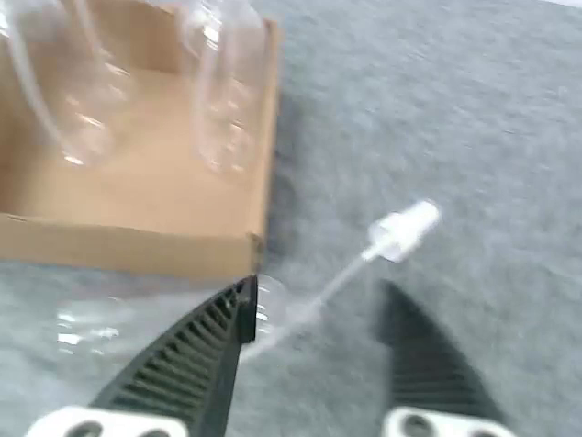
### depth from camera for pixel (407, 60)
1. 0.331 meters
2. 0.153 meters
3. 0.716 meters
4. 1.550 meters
1. 0.331 meters

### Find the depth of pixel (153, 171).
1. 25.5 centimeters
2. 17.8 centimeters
1. 25.5 centimeters

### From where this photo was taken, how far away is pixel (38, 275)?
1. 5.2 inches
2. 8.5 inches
2. 8.5 inches

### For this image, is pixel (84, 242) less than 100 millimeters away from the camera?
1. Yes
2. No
2. No

